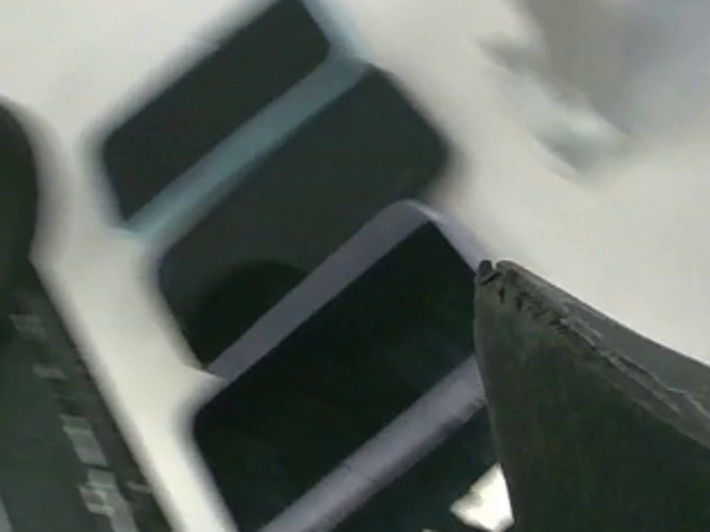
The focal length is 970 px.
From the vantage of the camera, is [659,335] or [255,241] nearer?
[659,335]

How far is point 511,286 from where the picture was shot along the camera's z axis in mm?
138

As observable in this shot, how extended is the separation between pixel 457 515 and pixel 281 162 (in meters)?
0.174

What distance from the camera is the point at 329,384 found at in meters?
0.408

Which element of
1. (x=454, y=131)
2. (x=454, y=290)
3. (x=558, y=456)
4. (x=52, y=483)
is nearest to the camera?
(x=558, y=456)

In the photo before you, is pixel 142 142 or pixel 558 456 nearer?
pixel 558 456

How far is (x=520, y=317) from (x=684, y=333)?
24.9 centimetres

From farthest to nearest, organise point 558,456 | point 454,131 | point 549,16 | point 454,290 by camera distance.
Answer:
point 454,131 > point 454,290 > point 549,16 > point 558,456

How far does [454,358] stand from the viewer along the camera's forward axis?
1.273ft

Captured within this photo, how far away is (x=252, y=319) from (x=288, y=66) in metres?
0.125

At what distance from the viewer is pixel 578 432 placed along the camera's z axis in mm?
114

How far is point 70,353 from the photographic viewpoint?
48.6cm

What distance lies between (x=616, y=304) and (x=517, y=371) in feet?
0.828

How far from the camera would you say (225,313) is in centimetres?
44.0

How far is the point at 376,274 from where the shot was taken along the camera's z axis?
0.413 metres

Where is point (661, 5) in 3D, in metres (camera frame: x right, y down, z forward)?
(0.122, -0.106, 0.403)

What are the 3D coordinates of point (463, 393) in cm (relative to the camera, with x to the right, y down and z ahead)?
(3.9, 4.7, 38.3)

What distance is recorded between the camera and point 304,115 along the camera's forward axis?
1.487 feet

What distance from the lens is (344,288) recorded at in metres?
0.418

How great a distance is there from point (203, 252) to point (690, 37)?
228 mm

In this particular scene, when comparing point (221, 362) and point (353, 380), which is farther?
point (221, 362)

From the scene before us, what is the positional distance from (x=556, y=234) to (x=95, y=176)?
250 mm

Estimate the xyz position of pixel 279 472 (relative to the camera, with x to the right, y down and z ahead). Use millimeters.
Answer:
(-32, 84, 406)
